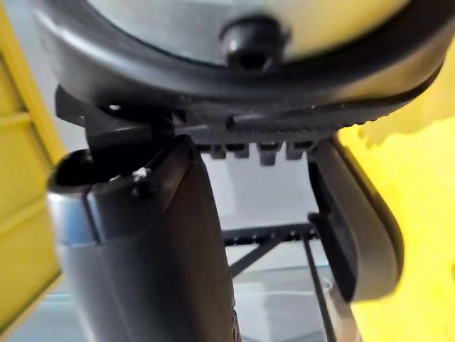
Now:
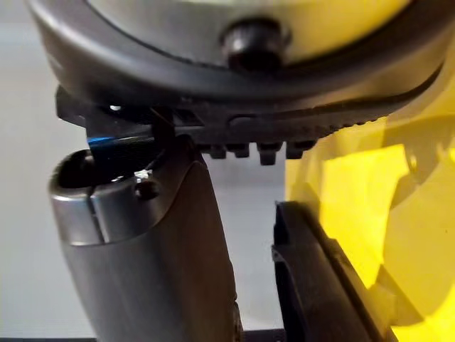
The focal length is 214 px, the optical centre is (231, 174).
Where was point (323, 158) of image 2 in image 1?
hidden
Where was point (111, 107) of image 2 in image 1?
on the gripper
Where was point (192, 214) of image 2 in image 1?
on the gripper
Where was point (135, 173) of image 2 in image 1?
on the gripper
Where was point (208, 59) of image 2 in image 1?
moved
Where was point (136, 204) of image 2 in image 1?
on the gripper
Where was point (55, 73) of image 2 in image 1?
on the gripper
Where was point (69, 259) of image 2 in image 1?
on the gripper
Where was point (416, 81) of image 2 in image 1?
on the gripper
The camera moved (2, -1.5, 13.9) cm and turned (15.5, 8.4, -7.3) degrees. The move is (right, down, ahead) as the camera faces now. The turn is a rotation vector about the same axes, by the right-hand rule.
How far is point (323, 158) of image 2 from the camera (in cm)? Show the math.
Match in image 1: hidden, so can't triangulate
Depth ~ 16.0 cm
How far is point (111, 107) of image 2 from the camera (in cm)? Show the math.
Match in image 1: it moves with the camera, so can't triangulate
Depth ~ 6.9 cm
